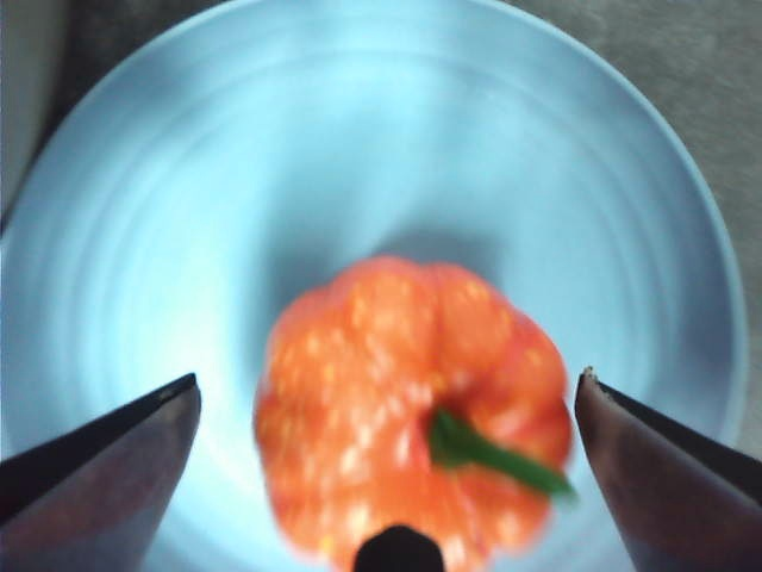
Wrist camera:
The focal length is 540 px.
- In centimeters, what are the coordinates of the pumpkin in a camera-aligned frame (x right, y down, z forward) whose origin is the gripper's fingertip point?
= (0.4, 0.0, -2.1)
